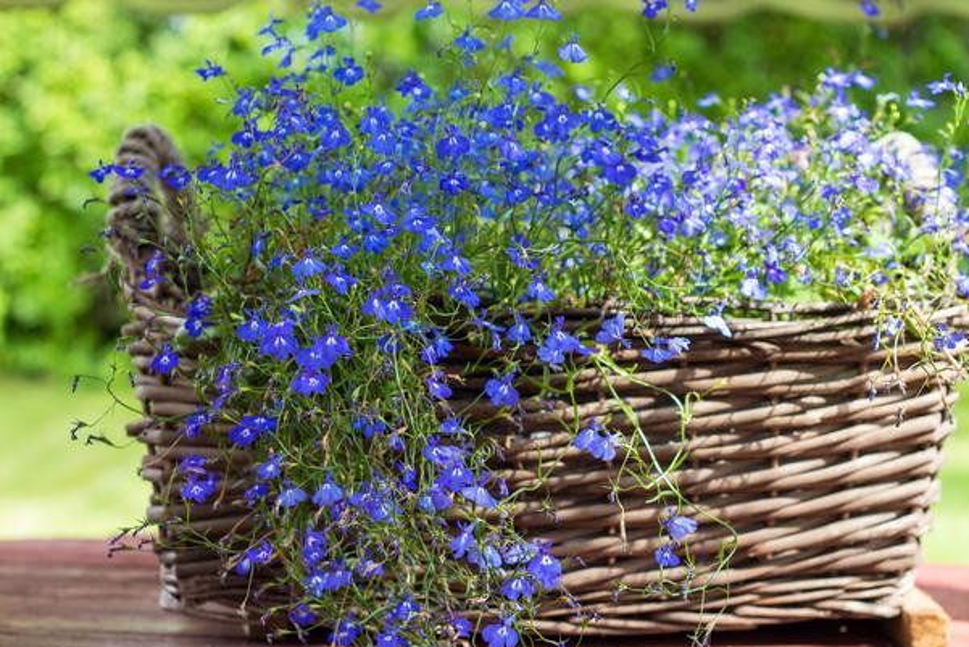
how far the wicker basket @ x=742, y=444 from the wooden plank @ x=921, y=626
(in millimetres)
137 mm
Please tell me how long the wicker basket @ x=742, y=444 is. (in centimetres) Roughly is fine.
38 cm
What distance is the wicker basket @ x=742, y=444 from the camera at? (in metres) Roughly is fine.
0.97 m
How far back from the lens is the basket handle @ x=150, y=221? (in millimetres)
1018 mm
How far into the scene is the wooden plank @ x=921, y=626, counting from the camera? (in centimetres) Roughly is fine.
102 cm
